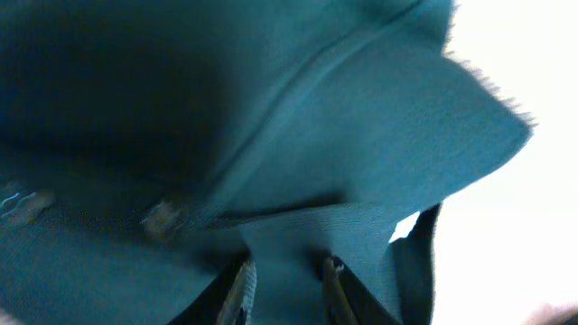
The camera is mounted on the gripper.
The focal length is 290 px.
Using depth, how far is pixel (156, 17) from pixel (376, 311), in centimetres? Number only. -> 10.9
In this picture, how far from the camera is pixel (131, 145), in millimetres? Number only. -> 104
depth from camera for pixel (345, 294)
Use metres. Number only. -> 0.067
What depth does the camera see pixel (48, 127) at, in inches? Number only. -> 3.7
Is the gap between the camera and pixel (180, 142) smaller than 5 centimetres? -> No.
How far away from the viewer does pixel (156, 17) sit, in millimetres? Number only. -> 99
